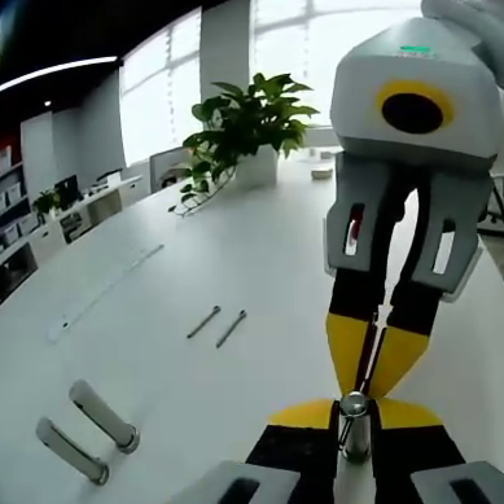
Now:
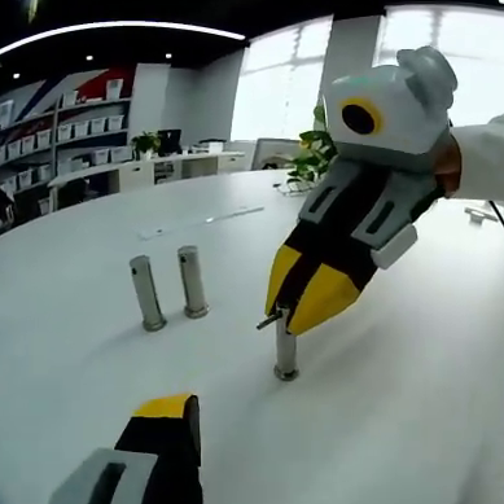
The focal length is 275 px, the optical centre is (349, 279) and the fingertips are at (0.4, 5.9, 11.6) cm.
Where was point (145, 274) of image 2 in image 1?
[56, 439]
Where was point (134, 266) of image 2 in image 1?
[41, 437]
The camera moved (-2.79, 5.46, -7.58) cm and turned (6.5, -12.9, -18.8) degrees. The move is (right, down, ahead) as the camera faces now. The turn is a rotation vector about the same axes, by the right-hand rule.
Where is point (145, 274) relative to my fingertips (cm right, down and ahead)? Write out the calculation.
Same point in image 1: (56, 439)
Lens distortion: too large to triangulate
Estimated depth ~ 18.4 cm
Right of the camera ~ -17.2 cm
Down from the camera ~ -0.5 cm
From the fingertips = (right, down, depth) - fingertips = (-17.2, -0.5, 18.4) - (0.4, 5.9, 11.6) = (-17.6, -6.4, 6.8) cm
Between the fingers? no
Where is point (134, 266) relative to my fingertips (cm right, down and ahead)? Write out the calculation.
Same point in image 1: (41, 437)
Lens distortion: too large to triangulate
Estimated depth ~ 17.4 cm
Right of the camera ~ -17.7 cm
Down from the camera ~ -1.1 cm
From the fingertips = (right, down, depth) - fingertips = (-17.7, -1.1, 17.4) - (0.4, 5.9, 11.6) = (-18.1, -7.0, 5.8) cm
Between the fingers? no
